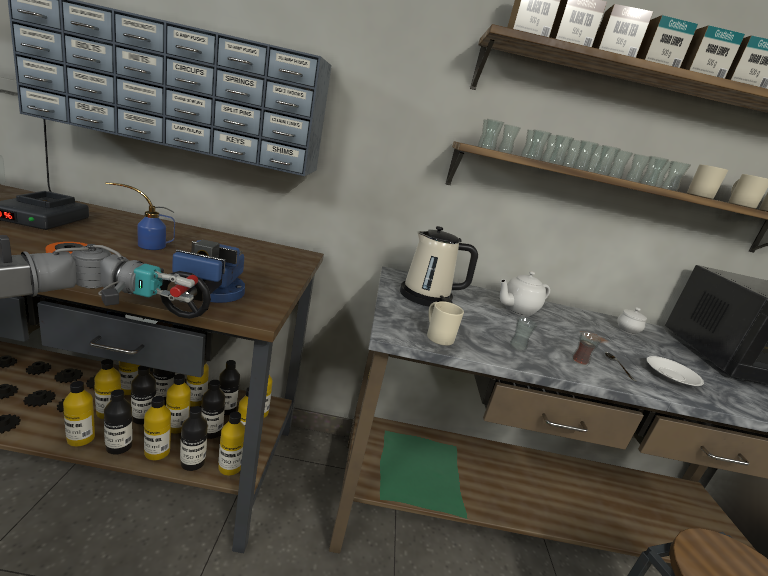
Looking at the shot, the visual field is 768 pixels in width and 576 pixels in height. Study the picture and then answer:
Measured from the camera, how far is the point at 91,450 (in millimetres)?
1341

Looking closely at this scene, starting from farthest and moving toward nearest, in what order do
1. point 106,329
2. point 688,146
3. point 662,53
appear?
1. point 688,146
2. point 662,53
3. point 106,329

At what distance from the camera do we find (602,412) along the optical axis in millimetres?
1137

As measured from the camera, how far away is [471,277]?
4.491 feet

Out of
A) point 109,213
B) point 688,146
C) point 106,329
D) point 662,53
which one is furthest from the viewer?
point 109,213

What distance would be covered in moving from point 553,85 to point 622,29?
0.232 m

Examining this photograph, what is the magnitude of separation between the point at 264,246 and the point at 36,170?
0.911 metres

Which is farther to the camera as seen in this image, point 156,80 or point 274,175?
point 274,175

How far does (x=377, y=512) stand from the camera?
1.594m

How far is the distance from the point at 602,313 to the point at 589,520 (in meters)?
0.763

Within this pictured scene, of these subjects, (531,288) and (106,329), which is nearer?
(106,329)

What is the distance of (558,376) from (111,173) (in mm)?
1682

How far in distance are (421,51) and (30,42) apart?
1174 millimetres

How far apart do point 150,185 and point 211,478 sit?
3.525ft

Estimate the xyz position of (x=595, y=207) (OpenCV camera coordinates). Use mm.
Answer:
(772, -294, 1513)

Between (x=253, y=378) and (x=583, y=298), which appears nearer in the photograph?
(x=253, y=378)

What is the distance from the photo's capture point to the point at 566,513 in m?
1.510

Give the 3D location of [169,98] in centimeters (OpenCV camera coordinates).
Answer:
(-65.2, -57.6, 126.0)

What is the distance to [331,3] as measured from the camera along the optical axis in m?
1.322

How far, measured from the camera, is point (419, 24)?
1331mm

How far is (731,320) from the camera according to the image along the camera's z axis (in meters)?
1.322

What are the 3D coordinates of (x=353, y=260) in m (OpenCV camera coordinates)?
(-0.120, -0.108, 1.630)

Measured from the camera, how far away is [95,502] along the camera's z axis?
140.2cm
